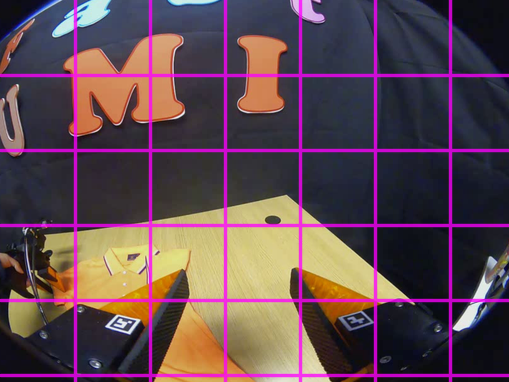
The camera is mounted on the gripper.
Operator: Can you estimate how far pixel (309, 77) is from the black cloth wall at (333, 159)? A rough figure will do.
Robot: 38 centimetres
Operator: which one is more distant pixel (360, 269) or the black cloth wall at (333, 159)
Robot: the black cloth wall at (333, 159)
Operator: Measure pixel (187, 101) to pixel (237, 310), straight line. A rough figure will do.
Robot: 58 centimetres
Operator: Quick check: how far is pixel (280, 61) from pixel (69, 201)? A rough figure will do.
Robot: 86 centimetres
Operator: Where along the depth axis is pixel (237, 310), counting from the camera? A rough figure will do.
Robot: 34 centimetres
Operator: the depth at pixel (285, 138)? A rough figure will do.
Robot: 65 centimetres
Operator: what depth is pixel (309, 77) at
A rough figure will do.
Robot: 55 centimetres
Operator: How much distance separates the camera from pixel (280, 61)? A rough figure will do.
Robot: 48 centimetres
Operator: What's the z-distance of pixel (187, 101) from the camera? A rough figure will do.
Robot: 47 centimetres
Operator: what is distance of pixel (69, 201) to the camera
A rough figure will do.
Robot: 46 centimetres
